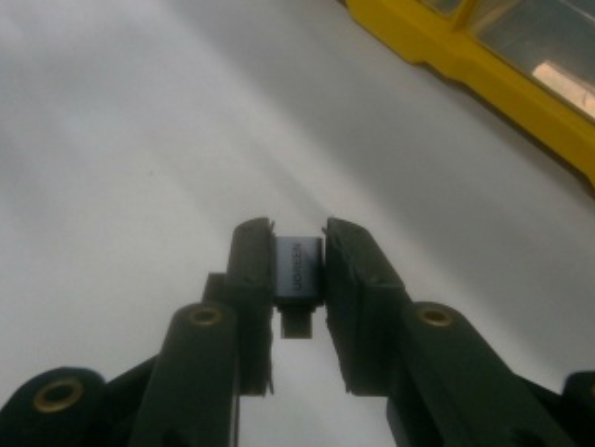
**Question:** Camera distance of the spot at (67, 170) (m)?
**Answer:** 0.188m

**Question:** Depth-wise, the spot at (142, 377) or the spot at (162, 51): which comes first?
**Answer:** the spot at (142, 377)

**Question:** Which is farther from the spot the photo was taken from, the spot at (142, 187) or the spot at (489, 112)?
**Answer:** the spot at (489, 112)

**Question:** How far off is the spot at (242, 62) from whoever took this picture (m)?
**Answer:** 0.231m

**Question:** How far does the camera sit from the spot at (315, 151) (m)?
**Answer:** 0.209m

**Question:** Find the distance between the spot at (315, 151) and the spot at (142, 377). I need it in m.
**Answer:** 0.161m

